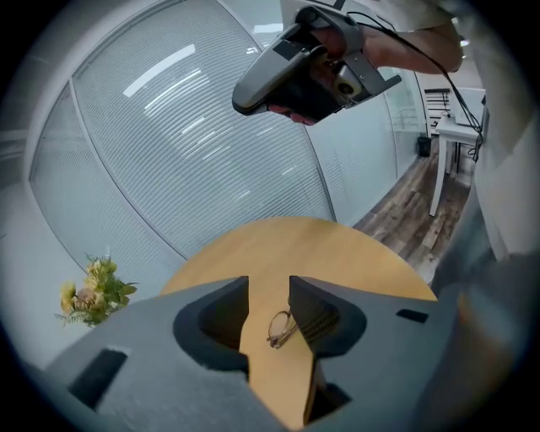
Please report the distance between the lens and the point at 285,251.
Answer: 351 millimeters.
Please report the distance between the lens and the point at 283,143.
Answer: 681 millimeters.
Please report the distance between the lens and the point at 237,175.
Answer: 676 millimeters.
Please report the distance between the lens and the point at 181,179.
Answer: 583 millimeters.
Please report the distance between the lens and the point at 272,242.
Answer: 407 millimeters.
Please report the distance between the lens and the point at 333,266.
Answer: 246 millimeters.
